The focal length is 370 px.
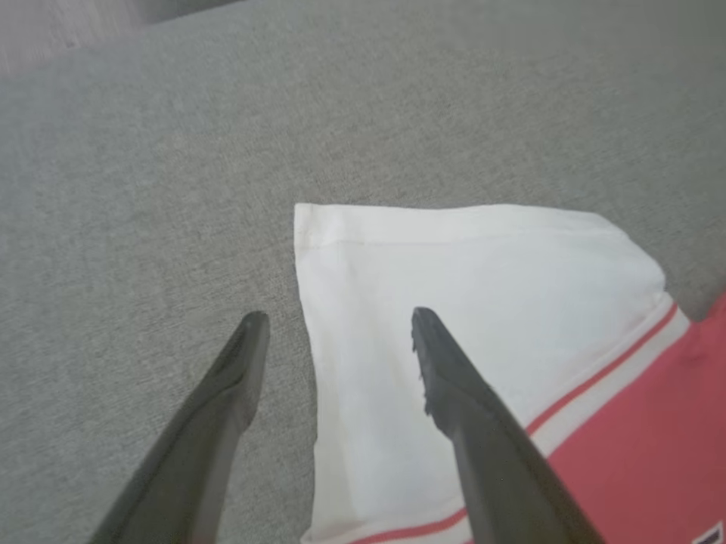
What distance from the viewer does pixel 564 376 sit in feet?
0.473

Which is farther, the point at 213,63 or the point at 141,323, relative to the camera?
the point at 213,63

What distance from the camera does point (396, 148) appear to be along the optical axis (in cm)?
16.8

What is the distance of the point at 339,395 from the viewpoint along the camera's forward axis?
134mm

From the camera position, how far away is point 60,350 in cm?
12.5

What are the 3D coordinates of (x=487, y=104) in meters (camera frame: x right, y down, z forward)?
(0.059, -0.080, 0.182)

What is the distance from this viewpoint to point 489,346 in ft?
0.481

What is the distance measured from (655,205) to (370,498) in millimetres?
182

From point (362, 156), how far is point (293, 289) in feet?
0.221

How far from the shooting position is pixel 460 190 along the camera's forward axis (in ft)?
0.544

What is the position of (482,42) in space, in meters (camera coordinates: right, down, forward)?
(0.062, -0.118, 0.196)

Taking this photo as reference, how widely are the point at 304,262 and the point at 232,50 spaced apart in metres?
0.118

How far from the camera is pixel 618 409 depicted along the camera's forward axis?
5.55 inches

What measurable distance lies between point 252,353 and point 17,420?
10.8cm

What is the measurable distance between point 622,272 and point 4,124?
10.95 inches

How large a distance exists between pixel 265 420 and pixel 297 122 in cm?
12.7

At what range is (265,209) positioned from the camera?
0.497ft

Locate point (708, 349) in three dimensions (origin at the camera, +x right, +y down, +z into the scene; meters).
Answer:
(0.139, 0.031, 0.150)

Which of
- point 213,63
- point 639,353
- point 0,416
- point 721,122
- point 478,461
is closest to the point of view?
point 478,461

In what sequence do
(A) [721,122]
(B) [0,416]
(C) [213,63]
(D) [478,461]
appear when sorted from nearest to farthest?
1. (D) [478,461]
2. (B) [0,416]
3. (C) [213,63]
4. (A) [721,122]

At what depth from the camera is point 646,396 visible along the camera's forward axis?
0.143m

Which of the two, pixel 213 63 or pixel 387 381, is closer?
pixel 387 381

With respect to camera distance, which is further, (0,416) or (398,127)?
(398,127)
